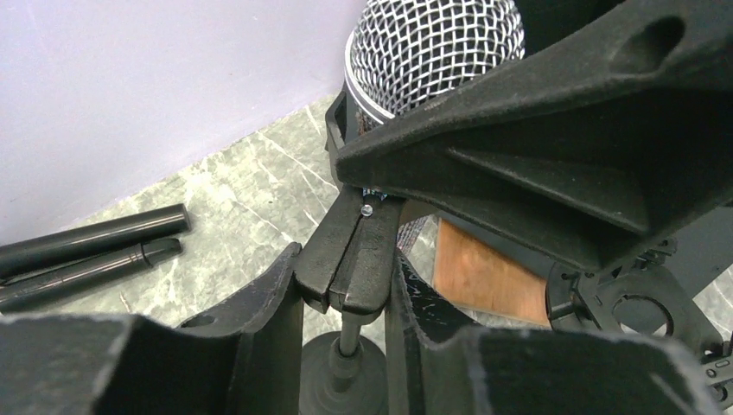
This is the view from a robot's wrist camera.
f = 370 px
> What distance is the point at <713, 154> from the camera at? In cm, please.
6.4 centimetres
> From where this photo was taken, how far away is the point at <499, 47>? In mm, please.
93 millimetres
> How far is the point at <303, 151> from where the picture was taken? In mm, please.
543 millimetres
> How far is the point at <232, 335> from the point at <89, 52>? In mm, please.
415 millimetres
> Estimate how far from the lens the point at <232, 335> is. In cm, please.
6.0 centimetres
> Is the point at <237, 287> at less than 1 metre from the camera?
yes
